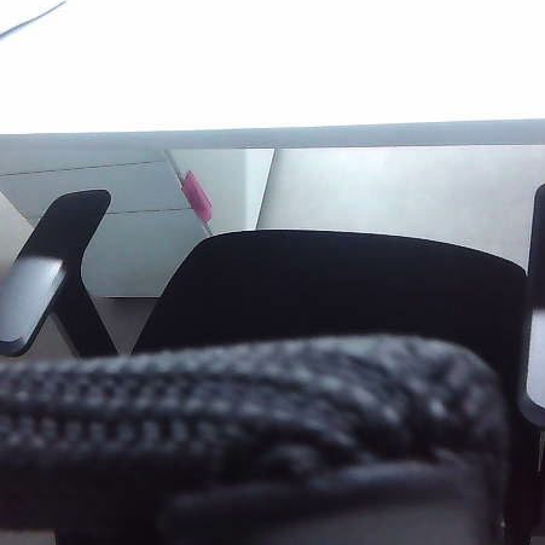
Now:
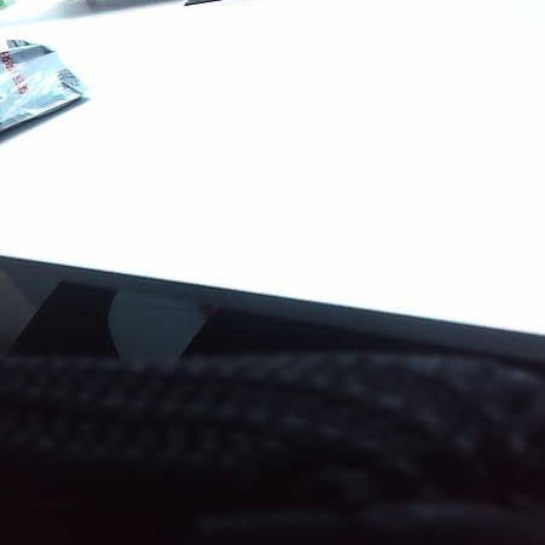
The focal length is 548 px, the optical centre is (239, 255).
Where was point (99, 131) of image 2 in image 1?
[91, 24]
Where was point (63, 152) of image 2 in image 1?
[60, 47]
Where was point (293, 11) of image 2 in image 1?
out of view
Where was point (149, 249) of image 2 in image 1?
[162, 110]
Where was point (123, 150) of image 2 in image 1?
[119, 37]
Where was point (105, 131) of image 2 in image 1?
[97, 24]
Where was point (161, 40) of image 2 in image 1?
out of view
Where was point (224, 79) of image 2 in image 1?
out of view
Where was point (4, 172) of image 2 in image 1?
[6, 69]
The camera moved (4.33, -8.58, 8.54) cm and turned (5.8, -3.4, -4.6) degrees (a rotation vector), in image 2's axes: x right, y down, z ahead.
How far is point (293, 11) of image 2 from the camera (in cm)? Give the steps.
Same point in image 1: out of view, so can't triangulate
Depth ≈ 76.4 cm
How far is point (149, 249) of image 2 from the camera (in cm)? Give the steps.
Same point in image 1: (162, 110)
Lens distortion: small
Corrected for the turn = (162, 110) rotated by (-5.8, 3.4, 4.6) degrees = (206, 164)
Parallax in y = 164 - 249 = -85 px
Pixels from centre = 164 - 255 = -91 px
Depth = (focal length × move down - pixels from centre × move ahead) / parallax = (548 × (-8.58) - (-91) × 8.54) / (-85) = (-4701.84 - (-777.14)) / (-85) = -3924.7 / (-85) = 46.2 cm
